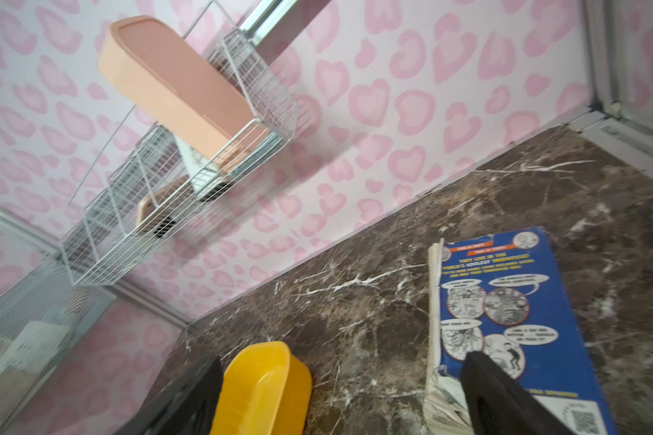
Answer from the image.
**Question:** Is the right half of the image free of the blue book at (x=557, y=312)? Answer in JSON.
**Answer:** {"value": "no"}

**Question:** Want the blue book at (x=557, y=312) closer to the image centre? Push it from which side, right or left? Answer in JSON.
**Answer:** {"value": "right"}

